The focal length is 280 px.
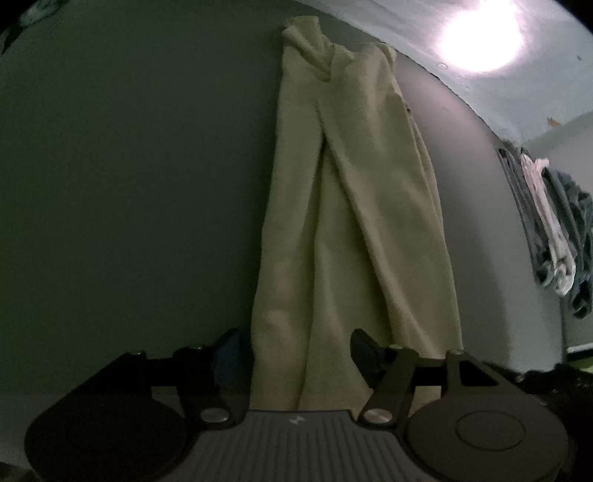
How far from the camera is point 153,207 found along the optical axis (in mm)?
160

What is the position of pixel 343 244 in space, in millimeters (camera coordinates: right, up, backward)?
(32, 15, -188)

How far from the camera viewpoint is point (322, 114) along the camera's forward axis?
22.8 centimetres

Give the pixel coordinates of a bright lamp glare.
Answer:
(478, 37)

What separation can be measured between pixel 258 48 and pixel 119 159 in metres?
0.221

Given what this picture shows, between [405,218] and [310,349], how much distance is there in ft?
0.407

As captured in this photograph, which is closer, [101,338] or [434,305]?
[101,338]

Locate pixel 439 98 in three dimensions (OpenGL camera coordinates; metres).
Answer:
(0.292, 0.347, -0.435)

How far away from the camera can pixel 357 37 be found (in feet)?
1.239

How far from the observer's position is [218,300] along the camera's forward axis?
16.3 centimetres

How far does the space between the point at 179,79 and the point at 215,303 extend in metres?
0.206

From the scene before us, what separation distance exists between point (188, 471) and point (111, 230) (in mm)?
154

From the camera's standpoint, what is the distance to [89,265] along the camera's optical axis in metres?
0.134

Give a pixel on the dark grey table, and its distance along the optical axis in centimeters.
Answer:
(130, 185), 15.6 centimeters

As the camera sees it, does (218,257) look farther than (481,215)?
No

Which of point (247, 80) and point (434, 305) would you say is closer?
point (434, 305)

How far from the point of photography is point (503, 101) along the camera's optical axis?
483 millimetres

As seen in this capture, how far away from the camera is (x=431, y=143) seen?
0.337m

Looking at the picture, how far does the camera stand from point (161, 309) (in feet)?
0.484

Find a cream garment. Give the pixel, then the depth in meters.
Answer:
(352,208), 0.195 meters
